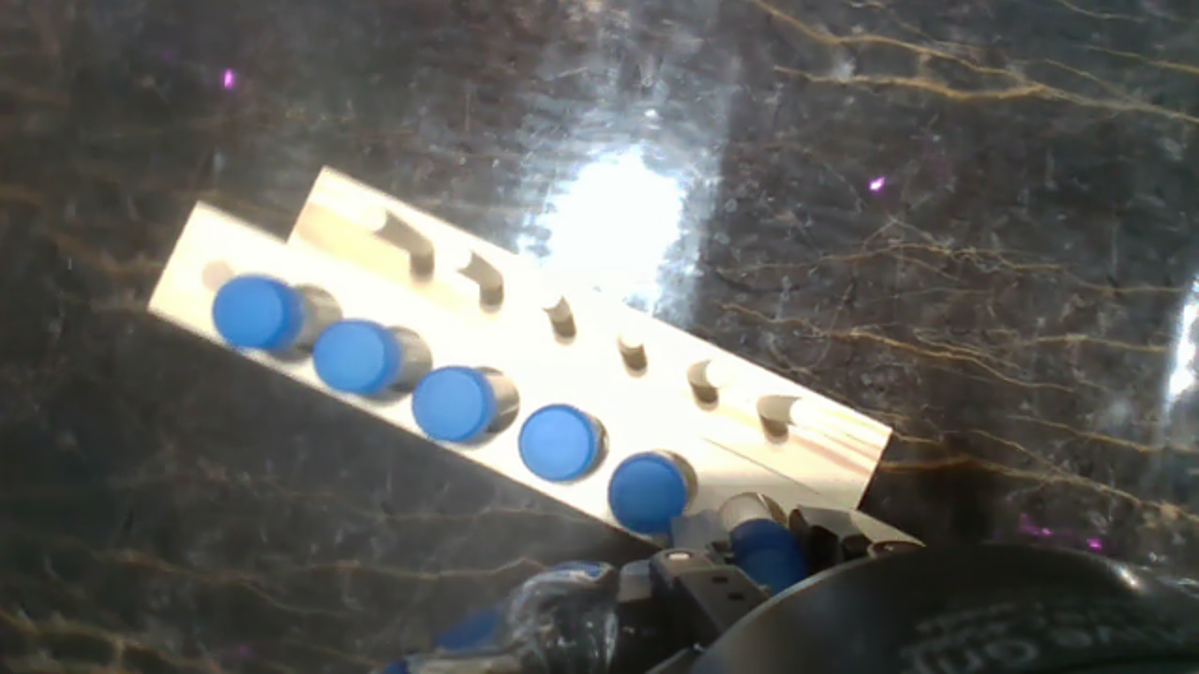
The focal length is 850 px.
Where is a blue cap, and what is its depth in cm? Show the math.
Location: (259, 302)
Edges: (257, 276), (257, 347)
Apparent size = 347 − 276 = 71 px
Physical size ≈ 1.8 cm
Distance = focal length × physical size ÷ apparent size = 850 × 1.8 ÷ 71 = 21.5 cm
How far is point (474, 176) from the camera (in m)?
0.334
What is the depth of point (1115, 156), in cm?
33.1
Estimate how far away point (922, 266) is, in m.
0.331
